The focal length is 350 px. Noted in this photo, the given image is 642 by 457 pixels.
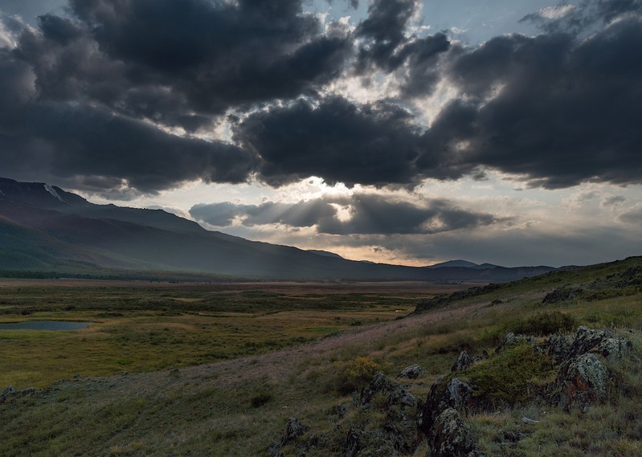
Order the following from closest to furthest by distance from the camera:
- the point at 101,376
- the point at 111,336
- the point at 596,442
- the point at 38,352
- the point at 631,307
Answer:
the point at 596,442
the point at 631,307
the point at 101,376
the point at 38,352
the point at 111,336

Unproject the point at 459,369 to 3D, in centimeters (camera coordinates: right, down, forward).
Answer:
(599, 610, 1505)

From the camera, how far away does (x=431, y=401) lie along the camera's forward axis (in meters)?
11.0

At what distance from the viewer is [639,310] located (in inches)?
653

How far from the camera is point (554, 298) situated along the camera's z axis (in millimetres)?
31531

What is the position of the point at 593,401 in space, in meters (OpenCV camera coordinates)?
(6.71, 4.26, 8.55)

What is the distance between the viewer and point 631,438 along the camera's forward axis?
277 inches

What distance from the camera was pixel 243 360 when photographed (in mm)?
36750

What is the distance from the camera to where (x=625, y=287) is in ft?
89.1

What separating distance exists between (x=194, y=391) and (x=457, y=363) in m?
19.2

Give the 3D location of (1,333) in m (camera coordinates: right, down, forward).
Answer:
(-61.29, 20.17, 66.50)

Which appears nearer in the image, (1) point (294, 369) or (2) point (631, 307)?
(2) point (631, 307)

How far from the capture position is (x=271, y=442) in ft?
48.9

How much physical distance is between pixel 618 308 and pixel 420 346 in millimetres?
10943

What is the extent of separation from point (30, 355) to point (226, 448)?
54100 mm

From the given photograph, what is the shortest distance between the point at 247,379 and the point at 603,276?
43.7 m

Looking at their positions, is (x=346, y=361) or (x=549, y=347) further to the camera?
(x=346, y=361)

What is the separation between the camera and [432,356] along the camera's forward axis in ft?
68.6

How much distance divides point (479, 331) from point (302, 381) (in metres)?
11.7

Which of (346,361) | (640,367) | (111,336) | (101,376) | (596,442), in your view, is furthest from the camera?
(111,336)

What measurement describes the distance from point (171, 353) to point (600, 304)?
2164 inches

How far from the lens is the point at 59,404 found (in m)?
27.9
